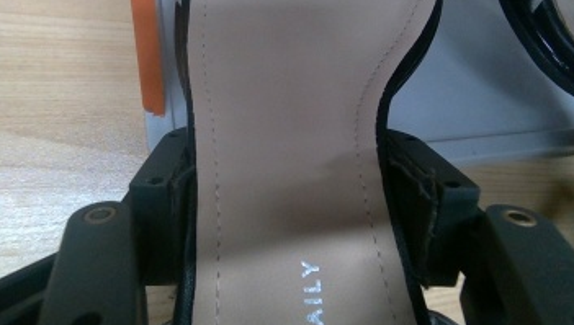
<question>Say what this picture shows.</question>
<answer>A tan, stitched shoe insole with black edges sits between black gripper jaws, above a wooden surface with a grey flat object on it.</answer>
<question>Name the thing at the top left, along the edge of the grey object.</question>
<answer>An orange strip</answer>
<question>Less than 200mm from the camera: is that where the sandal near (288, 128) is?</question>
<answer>yes</answer>
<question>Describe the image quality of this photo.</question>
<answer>The photo is slightly soft and grainy, with uneven lighting.</answer>
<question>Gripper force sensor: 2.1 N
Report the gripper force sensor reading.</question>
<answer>The gripper force sensor reads 2.1 N.</answer>
